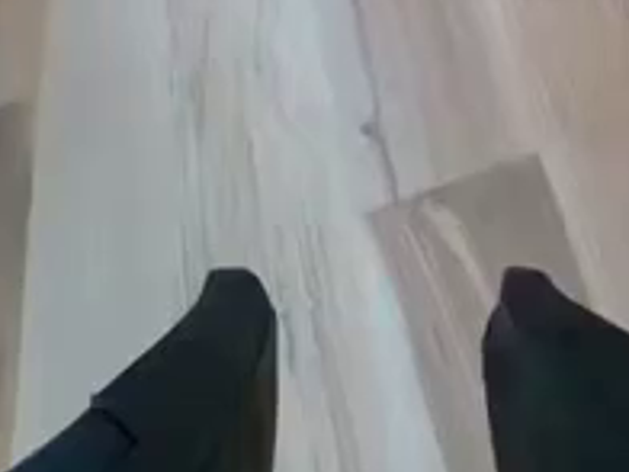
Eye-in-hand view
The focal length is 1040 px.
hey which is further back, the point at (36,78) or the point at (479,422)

point at (36,78)

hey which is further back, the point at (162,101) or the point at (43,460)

point at (162,101)

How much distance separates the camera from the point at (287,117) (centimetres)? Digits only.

25.7

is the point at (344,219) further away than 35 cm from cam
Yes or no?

No.

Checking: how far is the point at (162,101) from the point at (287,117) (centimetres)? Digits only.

4.1

